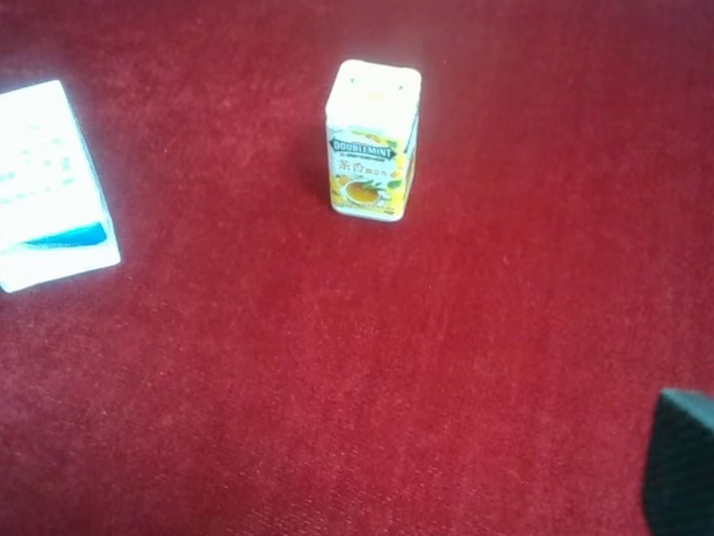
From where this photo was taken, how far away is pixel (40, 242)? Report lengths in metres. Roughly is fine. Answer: Estimated at 0.41 m.
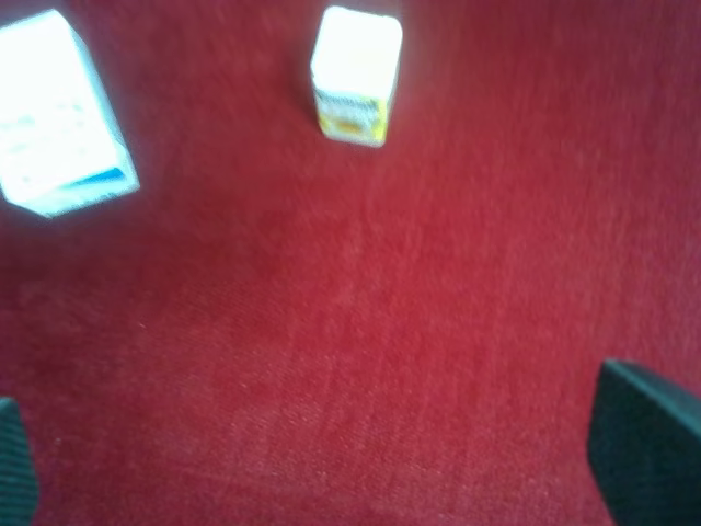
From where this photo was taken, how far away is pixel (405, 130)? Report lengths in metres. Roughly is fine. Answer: Estimated at 0.42 m.
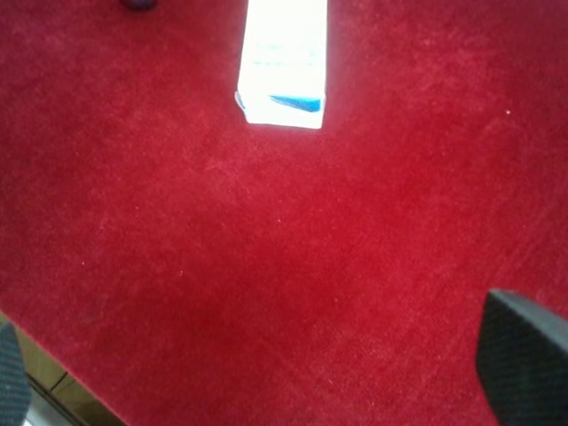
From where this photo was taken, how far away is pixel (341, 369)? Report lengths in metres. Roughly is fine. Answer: Estimated at 0.34 m.
